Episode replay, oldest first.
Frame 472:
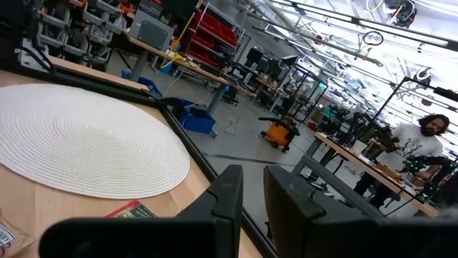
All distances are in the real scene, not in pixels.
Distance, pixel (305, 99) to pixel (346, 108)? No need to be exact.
Just about 0.8 m.
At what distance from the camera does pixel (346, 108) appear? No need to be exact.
4.7 m from the camera.
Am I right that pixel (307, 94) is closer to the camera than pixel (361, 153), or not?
No
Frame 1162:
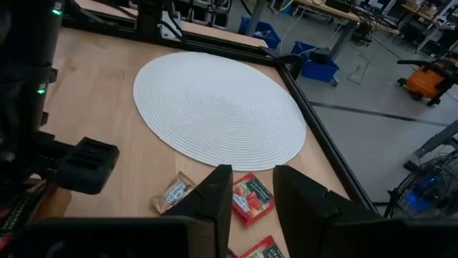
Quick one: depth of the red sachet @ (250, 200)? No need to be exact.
It's roughly 0.3 m from the lens.
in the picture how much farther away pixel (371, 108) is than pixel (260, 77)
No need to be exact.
Pixel (371, 108) is farther by 2.0 m.
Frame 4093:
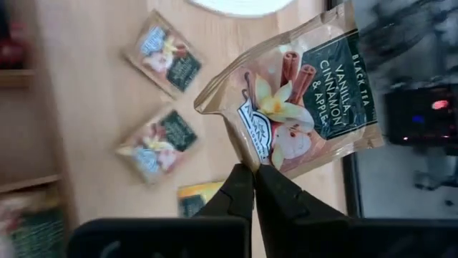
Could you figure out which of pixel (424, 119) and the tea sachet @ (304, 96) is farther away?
The more distant is pixel (424, 119).
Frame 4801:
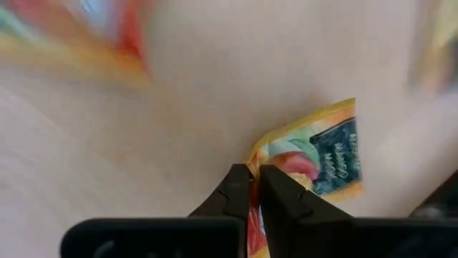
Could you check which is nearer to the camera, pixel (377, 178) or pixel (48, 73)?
Pixel (48, 73) is the nearer one.
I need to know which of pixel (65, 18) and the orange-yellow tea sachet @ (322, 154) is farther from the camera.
The more distant is the orange-yellow tea sachet @ (322, 154).
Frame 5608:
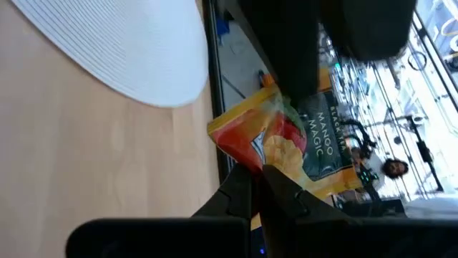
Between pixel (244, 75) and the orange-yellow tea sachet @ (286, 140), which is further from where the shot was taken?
It would be pixel (244, 75).
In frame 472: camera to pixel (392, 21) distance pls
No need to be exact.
Somewhere near 3.6 m.
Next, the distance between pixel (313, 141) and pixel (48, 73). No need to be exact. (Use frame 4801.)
Looks like 0.1 m.
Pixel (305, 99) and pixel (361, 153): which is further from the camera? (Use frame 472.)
Pixel (305, 99) is further.
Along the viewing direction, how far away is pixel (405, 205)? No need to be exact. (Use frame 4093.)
It's about 2.2 m away.
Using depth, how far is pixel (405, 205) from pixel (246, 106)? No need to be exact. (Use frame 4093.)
Just about 2.8 m.
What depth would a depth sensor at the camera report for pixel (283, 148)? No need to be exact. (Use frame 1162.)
It's roughly 0.4 m from the lens.
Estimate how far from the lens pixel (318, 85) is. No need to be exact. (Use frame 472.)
I'd estimate 4.9 m.
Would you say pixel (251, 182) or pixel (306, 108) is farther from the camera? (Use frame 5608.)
Pixel (306, 108) lies farther out.
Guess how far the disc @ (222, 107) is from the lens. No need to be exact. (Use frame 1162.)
It's roughly 0.5 m from the lens.
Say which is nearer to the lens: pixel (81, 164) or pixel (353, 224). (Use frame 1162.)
Pixel (353, 224) is closer.
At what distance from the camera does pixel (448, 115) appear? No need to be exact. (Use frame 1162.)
Around 3.1 m.
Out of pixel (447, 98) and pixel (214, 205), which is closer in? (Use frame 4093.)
Pixel (214, 205), it seems.
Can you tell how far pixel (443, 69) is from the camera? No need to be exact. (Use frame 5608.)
3.1 m.
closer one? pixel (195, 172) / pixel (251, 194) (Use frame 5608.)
Pixel (251, 194), it seems.
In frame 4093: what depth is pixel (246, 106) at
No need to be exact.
About 0.1 m from the camera.
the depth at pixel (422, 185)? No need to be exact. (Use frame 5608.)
Somewhere near 2.8 m.
